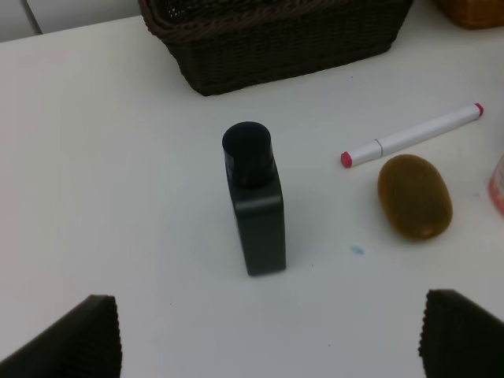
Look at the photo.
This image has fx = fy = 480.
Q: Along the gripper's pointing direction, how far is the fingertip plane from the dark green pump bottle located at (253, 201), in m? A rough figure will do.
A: about 0.19 metres
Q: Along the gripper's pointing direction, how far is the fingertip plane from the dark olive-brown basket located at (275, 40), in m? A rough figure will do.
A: about 0.40 metres
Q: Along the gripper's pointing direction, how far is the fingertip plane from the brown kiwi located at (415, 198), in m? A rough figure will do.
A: about 0.26 metres
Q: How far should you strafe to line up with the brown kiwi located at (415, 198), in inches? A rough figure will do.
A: right by 5 inches
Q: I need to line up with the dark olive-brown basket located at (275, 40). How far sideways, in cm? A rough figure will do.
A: right by 2 centimetres
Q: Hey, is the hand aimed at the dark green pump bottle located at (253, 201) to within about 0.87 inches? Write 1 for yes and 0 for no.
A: 0
